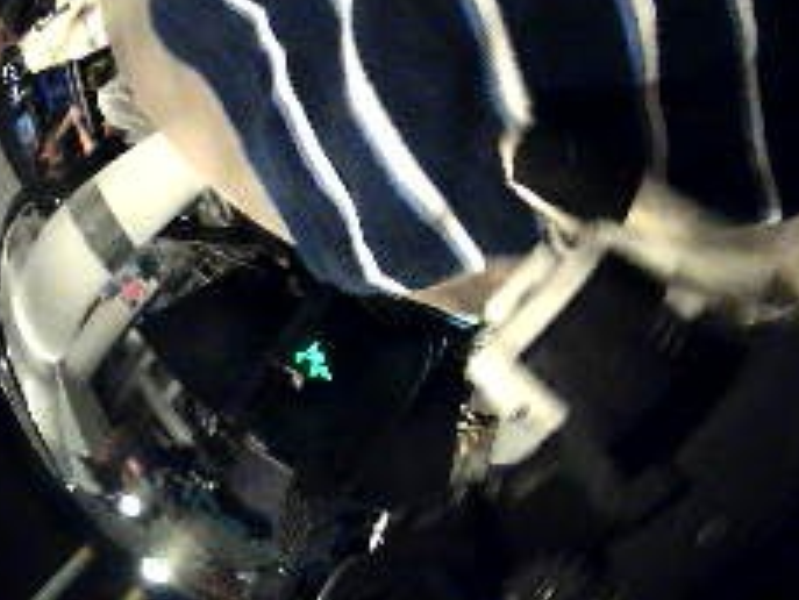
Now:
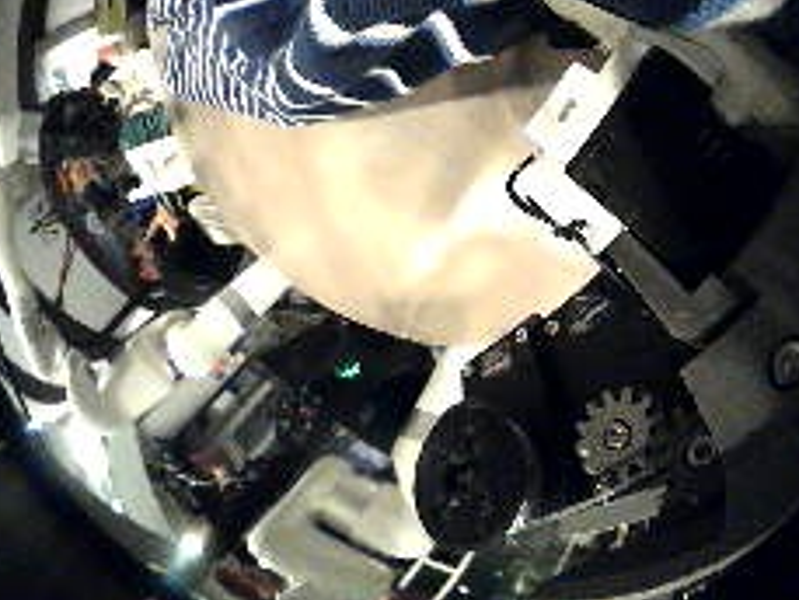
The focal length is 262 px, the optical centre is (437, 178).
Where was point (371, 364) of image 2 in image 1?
[346, 348]
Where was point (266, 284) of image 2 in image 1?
[153, 182]
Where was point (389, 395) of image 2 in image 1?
[382, 404]
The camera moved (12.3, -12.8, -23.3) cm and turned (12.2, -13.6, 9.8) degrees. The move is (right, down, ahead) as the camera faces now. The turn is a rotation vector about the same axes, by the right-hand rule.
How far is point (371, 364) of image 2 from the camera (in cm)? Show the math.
In image 1: (346, 348)
Lens distortion: too large to triangulate
Depth by eye ≈ 44.1 cm
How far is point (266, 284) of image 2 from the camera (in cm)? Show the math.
In image 1: (153, 182)
Lens distortion: too large to triangulate
Depth by eye ≈ 47.1 cm
